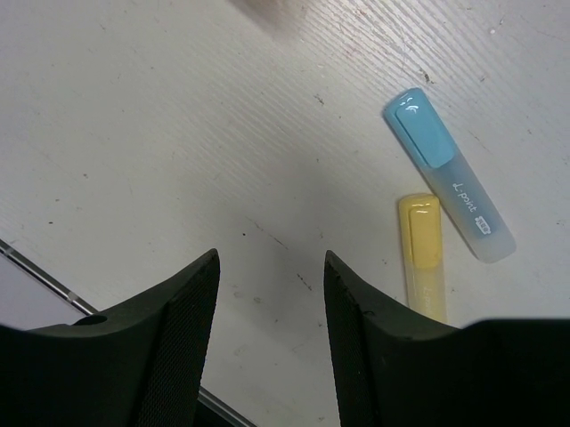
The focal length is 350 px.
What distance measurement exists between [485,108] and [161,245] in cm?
23.3

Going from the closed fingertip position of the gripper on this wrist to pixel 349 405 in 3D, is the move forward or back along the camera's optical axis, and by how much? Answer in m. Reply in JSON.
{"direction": "back", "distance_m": 0.060}

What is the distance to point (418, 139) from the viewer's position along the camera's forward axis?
0.19 metres

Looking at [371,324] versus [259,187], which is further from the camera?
[259,187]

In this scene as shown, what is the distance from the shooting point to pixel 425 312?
23.7 cm

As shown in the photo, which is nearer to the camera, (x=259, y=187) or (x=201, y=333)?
(x=201, y=333)

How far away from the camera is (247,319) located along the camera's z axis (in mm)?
273

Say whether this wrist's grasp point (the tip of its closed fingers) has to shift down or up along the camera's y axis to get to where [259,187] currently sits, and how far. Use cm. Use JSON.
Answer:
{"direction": "up", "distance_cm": 3.8}

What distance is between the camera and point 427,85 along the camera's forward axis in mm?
199

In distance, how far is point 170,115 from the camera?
0.23 m

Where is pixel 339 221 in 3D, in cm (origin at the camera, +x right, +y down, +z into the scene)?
(3.6, 0.2, 23.4)

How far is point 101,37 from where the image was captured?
0.22 metres

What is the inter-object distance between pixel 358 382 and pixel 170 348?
0.04 metres

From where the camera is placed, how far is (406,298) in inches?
9.62

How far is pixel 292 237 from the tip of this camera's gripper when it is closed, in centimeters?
9.5

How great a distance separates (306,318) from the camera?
264 mm

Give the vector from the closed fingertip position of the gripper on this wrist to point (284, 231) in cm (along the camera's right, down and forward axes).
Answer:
(0.6, -0.8, 9.4)

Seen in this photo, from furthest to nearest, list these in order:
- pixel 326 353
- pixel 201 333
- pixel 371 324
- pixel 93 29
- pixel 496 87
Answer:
pixel 326 353 > pixel 93 29 > pixel 496 87 > pixel 201 333 > pixel 371 324

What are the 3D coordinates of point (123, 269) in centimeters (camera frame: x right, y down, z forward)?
(-12.9, 4.0, 27.6)

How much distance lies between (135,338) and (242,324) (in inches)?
8.57

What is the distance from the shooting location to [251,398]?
30.0cm

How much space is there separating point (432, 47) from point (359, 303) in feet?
0.55

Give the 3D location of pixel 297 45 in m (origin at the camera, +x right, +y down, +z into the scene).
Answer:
(0.007, -0.101, 0.203)

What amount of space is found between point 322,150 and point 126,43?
0.463 feet

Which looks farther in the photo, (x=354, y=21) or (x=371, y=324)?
(x=354, y=21)

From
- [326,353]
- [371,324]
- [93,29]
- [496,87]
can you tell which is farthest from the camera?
[326,353]

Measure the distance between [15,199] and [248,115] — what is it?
7.93 inches
